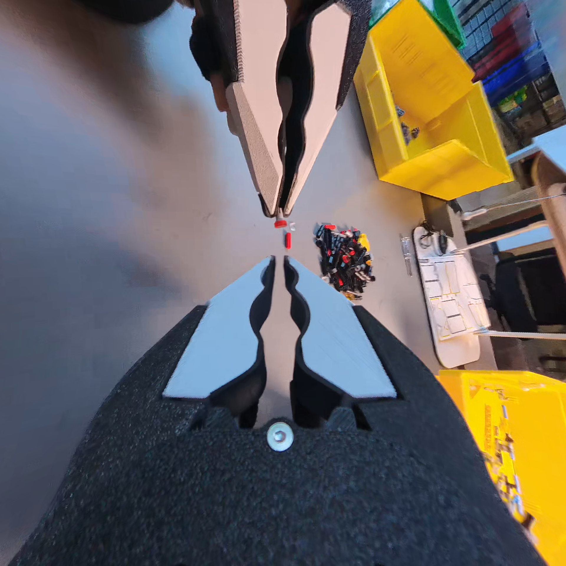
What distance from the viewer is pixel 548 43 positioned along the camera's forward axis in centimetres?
283.9

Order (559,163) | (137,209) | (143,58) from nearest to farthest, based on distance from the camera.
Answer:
1. (137,209)
2. (143,58)
3. (559,163)

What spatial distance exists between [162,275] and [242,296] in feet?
0.296

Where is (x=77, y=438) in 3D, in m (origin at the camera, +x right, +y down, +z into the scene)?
(-0.106, 0.080, 0.122)

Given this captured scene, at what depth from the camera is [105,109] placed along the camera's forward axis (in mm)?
164

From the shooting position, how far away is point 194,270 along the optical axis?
17.5 cm

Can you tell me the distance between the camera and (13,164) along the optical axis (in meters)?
0.131

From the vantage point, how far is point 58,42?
156 millimetres

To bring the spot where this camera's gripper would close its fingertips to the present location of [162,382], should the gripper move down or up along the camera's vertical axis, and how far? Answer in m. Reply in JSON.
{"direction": "down", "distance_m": 0.042}

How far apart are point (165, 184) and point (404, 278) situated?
31.6 cm

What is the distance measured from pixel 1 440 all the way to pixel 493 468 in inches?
21.01

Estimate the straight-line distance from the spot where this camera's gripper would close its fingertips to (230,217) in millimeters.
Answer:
78

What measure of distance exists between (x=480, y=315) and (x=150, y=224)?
50.1 centimetres

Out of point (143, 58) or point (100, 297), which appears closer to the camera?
point (100, 297)

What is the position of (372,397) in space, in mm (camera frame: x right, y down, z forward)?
(24, 31, 64)

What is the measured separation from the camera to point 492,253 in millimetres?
2895

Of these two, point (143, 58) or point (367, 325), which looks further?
point (143, 58)

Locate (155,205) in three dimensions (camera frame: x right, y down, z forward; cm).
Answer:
(-9.1, -5.6, 16.9)

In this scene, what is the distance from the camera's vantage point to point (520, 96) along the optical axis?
12.207 feet

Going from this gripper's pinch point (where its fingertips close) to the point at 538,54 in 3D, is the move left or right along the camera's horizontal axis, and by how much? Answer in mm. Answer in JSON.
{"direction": "right", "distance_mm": 3208}

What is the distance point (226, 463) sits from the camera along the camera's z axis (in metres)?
0.047

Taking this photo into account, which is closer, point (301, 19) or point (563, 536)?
point (301, 19)

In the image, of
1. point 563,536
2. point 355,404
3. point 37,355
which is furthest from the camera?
point 563,536

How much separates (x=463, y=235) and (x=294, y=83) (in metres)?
0.553

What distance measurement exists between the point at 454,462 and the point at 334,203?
0.273 metres

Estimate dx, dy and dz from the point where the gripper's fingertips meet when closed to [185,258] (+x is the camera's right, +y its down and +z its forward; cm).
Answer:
(-7.1, -0.3, 2.0)

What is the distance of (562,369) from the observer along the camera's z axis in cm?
312.4
